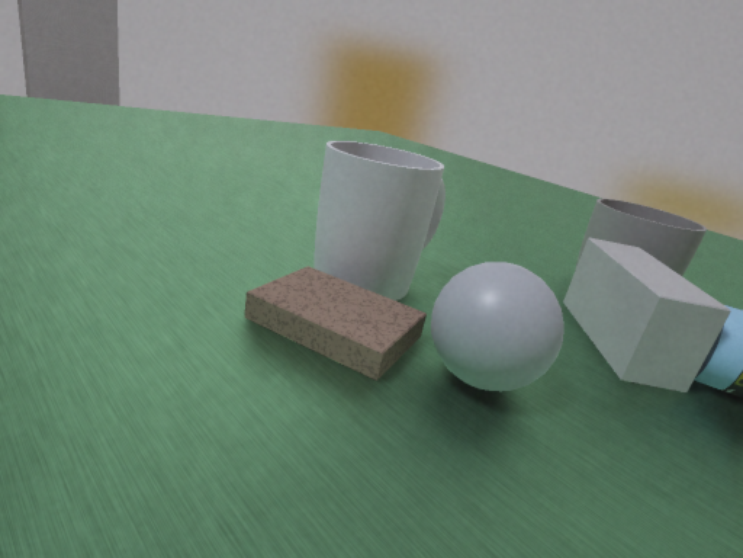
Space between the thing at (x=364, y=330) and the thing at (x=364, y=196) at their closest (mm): 8
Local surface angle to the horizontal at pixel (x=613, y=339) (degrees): 90
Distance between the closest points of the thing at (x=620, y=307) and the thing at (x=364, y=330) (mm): 115
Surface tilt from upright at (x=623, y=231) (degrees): 1
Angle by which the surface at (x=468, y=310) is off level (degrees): 63
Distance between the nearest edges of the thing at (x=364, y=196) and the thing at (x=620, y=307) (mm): 105
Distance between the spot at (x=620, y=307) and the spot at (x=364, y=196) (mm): 165
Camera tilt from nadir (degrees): 67
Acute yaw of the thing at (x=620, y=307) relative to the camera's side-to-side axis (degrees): 87
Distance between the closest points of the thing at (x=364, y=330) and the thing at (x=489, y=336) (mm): 11
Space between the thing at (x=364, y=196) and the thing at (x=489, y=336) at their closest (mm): 51
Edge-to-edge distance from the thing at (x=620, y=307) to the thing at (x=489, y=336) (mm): 59
